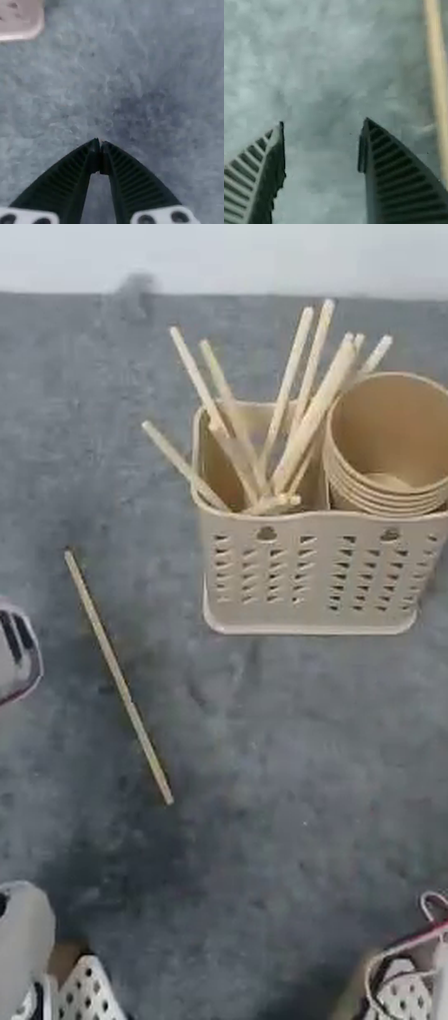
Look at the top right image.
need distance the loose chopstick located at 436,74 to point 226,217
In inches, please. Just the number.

4.7

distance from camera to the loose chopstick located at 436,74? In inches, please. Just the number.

6.8

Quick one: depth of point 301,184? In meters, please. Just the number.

0.169

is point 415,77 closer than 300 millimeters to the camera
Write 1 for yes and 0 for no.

1

